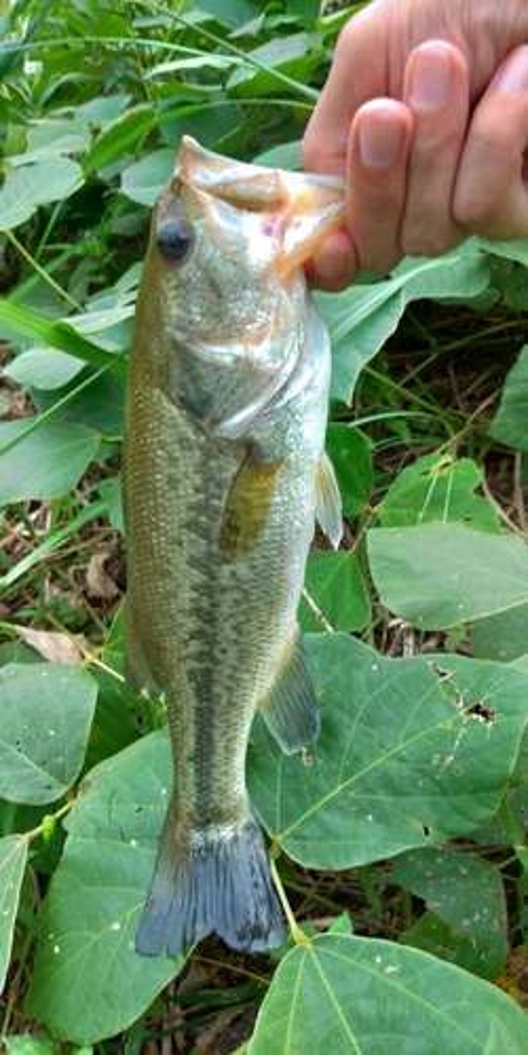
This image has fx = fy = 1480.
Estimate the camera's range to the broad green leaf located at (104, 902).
0.463m
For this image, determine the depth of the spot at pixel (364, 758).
0.455m
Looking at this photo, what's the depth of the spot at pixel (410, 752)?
0.450m
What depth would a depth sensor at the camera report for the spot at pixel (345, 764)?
0.457m
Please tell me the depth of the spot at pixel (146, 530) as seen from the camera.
0.435m
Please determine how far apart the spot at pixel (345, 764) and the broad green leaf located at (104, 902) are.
0.087m
